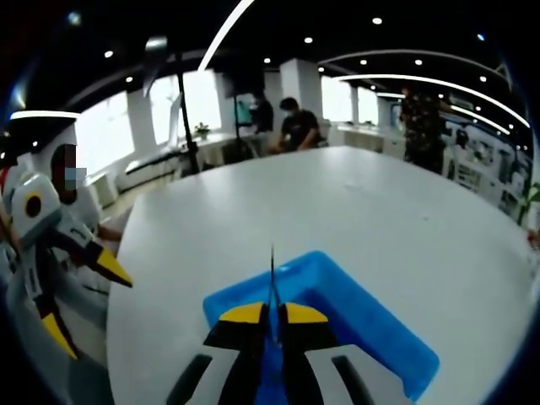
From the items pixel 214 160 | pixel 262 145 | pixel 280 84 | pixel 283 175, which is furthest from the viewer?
pixel 280 84

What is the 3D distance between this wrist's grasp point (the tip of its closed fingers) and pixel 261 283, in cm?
3.2

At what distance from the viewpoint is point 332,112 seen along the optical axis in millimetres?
4206

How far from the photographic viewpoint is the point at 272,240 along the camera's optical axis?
280 millimetres

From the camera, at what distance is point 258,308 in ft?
0.290

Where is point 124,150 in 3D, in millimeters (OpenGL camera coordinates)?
(-3350, 1480, -2818)

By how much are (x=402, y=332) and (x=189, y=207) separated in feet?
1.499

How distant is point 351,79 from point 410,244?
6.066m

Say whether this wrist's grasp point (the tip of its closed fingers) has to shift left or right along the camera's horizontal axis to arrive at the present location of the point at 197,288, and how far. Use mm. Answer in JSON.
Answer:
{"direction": "left", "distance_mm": 101}

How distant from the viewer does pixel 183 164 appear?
6.452 feet

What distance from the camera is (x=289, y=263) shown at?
0.168 m

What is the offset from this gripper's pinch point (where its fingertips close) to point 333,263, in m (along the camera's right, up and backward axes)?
(0.054, 0.017, -0.031)

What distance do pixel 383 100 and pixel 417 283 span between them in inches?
262.20

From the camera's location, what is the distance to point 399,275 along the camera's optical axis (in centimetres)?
18.9

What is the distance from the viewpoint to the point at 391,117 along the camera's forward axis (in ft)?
14.097

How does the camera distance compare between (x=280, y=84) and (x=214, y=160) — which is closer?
(x=214, y=160)

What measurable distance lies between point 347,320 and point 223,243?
215mm

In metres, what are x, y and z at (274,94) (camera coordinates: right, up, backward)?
(0.061, 3.029, -3.704)

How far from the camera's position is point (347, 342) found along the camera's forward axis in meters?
0.127

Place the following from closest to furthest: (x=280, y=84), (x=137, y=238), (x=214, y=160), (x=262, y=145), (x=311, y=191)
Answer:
(x=137, y=238)
(x=311, y=191)
(x=262, y=145)
(x=214, y=160)
(x=280, y=84)

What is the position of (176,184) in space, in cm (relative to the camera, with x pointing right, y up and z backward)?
(-34.9, 11.5, -58.2)

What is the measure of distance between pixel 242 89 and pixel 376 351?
1981 millimetres

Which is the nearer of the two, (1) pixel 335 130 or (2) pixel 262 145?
(2) pixel 262 145

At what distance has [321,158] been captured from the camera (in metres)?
0.726

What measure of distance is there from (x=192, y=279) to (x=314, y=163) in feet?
1.946

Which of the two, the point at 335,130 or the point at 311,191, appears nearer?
the point at 311,191

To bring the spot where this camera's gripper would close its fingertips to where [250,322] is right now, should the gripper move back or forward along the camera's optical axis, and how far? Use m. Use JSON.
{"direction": "back", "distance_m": 0.051}
